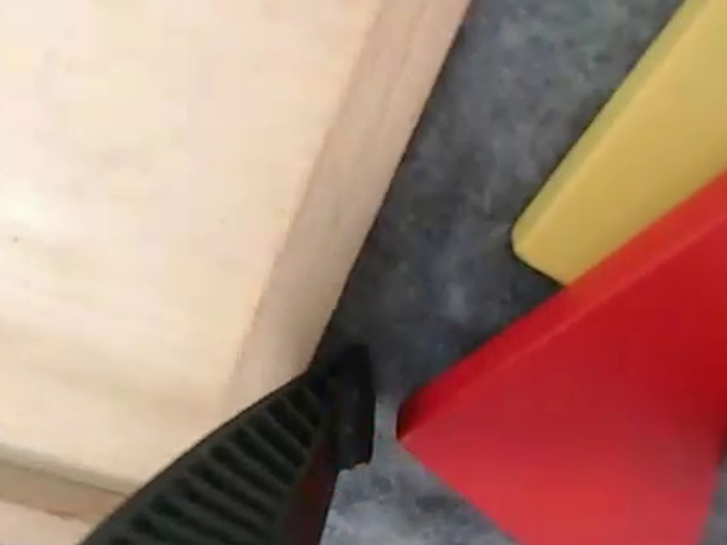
Q: Tell me the distance between the camera and the point at 59,319.
[A] 44 centimetres [B] 12 centimetres [C] 28 centimetres [D] 18 centimetres
A: B
Q: Checking: how far is the point at 100,360 from my camera right now?
[A] 12 centimetres [B] 17 centimetres
A: A
Q: Can you tell how far the point at 287,25 is from the camera?
[A] 10 centimetres [B] 6 centimetres
A: A
Q: Range to the point at 669,534?
[A] 21 centimetres [B] 12 centimetres [C] 36 centimetres
A: B
Q: Guess how far the red triangle @ 607,422 is from the lens.
[A] 11 centimetres [B] 22 centimetres
A: A
Q: Guess how far the point at 674,156 is from the lens.
[A] 2 centimetres [B] 5 centimetres [C] 10 centimetres [D] 21 centimetres
A: C
Q: Judging from the image, how far is the red triangle @ 607,422 from the point at 674,156 in cm? Roughly is fine.
A: 4 centimetres.
